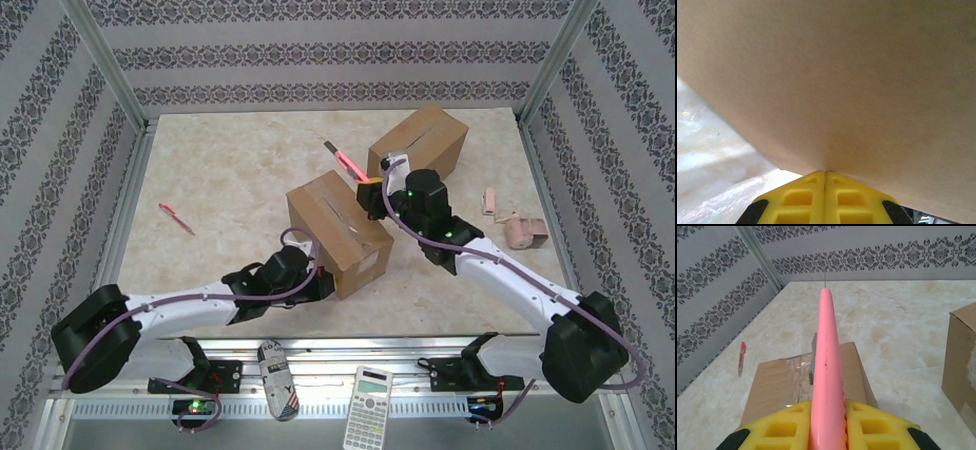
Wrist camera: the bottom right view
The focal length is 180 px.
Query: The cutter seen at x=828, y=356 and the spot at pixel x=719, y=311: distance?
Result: 72.0 cm.
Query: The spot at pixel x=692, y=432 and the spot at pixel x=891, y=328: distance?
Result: 53.1 cm.
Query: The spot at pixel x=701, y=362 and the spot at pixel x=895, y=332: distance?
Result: 66.2 cm.
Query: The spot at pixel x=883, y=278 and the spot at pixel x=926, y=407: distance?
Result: 39.2 cm.
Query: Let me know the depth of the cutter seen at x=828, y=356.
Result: 9.0 cm.
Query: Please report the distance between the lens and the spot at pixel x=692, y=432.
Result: 43.6 cm.
